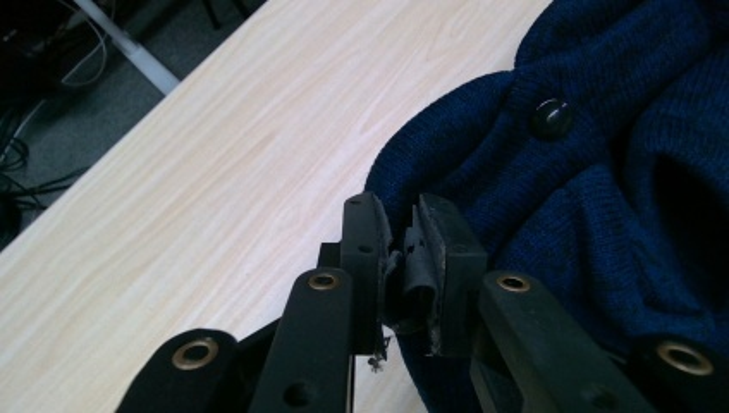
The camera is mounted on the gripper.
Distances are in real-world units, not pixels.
Next, the distance between point (549, 240) and point (406, 181).
=> They're about 3.9 centimeters apart.
Next, the distance between point (525, 162) and point (346, 252).
=> They're about 5.4 centimeters apart.
Next, the distance between point (241, 202) and point (621, 145).
=> They're about 22.2 centimeters apart.
What depth would a depth sensor at the camera report for point (293, 164)?
=> That's 26.2 centimeters.
Estimate the camera's range to point (525, 162).
=> Approximately 9.8 centimeters.
Compared with point (241, 202), is point (406, 181) farther from the camera? Yes or no?
=> No
From this vantage point, how far off is point (549, 240)?
=> It's about 9.3 centimeters away.
I need to know which of point (346, 252) and point (621, 145) is farther from the camera.
=> Point (621, 145) is the more distant one.
